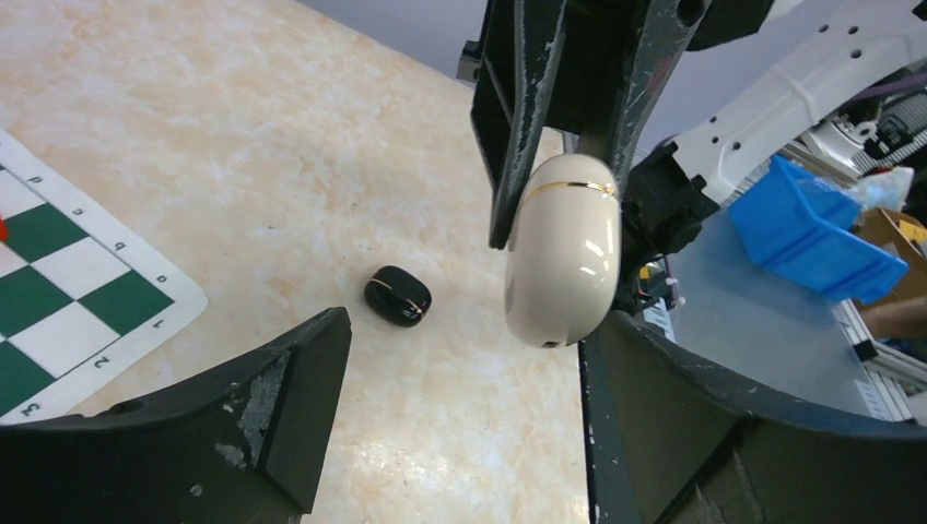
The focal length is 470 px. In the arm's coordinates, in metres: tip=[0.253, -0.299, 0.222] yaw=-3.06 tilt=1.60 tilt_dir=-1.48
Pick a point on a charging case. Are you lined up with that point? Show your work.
Charging case: pixel (564, 240)
Where the gripper would land, going straight down: (471, 323)
Gap right in the image ≈ -0.003 m
Gap up in the image ≈ -0.017 m, ignoring height (the point only appears above the landing spot because of the viewpoint)
Image right, in the arm's axes = (cos(yaw), sin(yaw)) = (cos(-3.06), sin(-3.06)) = (-0.997, -0.082)
Image up, in the arm's axes = (-sin(yaw), cos(yaw)) = (0.082, -0.997)
Move = gap right × image right + gap up × image up = -0.003 × (-0.997, -0.082) + (-0.017) × (0.082, -0.997) = (0.002, 0.017) m
New position = tip + move = (0.253, -0.299) + (0.002, 0.017) = (0.255, -0.282) m
Length of the move = √(0.002² + 0.017²) = 0.017 m
Lined up (within 0.02 m)? 0.017 < 0.02, so yes
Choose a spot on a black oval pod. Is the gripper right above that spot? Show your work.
Black oval pod: pixel (397, 295)
Where the gripper would land, going straight down: (471, 323)
Gap right in the image ≈ 0.014 m, ignoring height (the point only appears left of the landing spot because of the viewpoint)
Gap up in the image ≈ 0.145 m
Image right, in the arm's axes = (cos(yaw), sin(yaw)) = (cos(-3.06), sin(-3.06)) = (-0.997, -0.082)
Image up, in the arm's axes = (-sin(yaw), cos(yaw)) = (0.082, -0.997)
Move = gap right × image right + gap up × image up = 0.014 × (-0.997, -0.082) + 0.145 × (0.082, -0.997) = (-0.002, -0.146) m
New position = tip + move = (0.253, -0.299) + (-0.002, -0.146) = (0.251, -0.445) m
Length of the move = √((-0.002)² + (-0.146)²) = 0.146 m
Lined up (within 0.02 m)? 0.146 ≥ 0.02, so no
